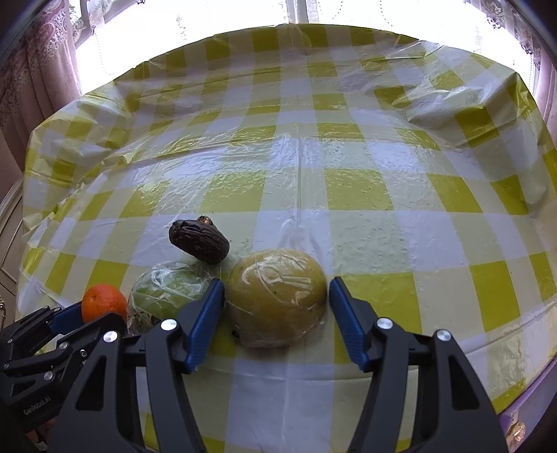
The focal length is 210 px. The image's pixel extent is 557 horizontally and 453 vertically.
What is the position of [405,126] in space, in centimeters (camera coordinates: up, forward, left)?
(15.1, 24.8, -18.8)

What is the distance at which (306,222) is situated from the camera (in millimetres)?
159

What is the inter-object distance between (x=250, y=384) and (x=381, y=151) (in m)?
0.25

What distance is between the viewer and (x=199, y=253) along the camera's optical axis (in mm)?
123

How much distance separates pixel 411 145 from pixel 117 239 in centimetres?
35.3

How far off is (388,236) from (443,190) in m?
0.10

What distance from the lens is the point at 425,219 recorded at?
0.15 m

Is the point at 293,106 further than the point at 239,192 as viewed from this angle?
Yes

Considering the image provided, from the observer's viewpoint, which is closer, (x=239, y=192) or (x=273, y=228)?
(x=273, y=228)

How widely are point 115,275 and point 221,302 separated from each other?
0.396ft

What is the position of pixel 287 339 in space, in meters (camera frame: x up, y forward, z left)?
(-0.057, 0.101, -0.005)

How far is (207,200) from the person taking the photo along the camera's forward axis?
0.621 feet

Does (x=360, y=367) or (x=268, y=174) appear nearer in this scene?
(x=360, y=367)

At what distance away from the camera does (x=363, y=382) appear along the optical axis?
3.42 inches

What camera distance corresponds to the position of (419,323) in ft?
0.33

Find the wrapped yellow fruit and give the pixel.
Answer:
[277, 296]

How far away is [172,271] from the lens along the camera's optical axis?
0.11 metres

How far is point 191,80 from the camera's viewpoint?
0.38m
